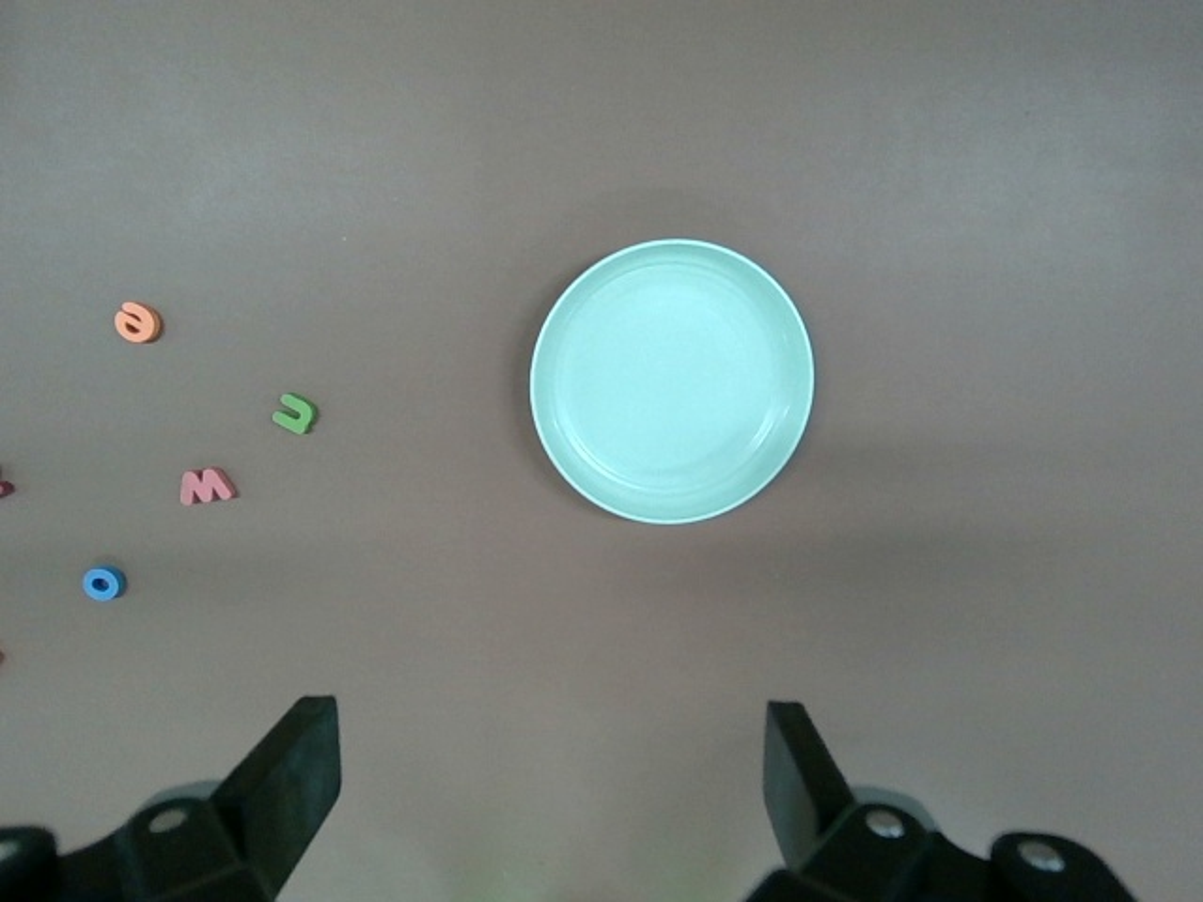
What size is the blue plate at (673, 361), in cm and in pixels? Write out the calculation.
True size ≈ 19.8 cm
Opposite edges: (608, 510), (735, 254)
Size in pixels = sqrt((735 - 608)^2 + (510 - 254)^2) = 286 px
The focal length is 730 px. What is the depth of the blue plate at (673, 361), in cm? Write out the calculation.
Depth = focal length * true size / size in pixels = 730 * 19.8 / 286 = 50.5 cm
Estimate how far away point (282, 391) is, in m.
0.513
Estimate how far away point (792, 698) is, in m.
0.594
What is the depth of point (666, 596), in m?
0.567
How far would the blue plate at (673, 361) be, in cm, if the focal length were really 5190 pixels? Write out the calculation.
Depth = focal length * true size / size in pixels = 5190 * 19.8 / 286 = 359.3 cm
